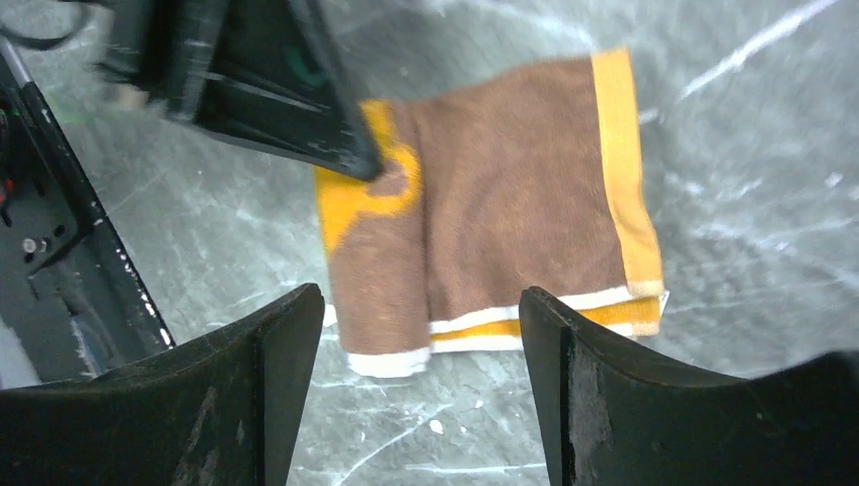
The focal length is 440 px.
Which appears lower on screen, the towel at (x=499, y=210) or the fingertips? The fingertips.
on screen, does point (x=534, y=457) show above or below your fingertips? Below.
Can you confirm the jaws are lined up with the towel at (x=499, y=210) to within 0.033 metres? No.
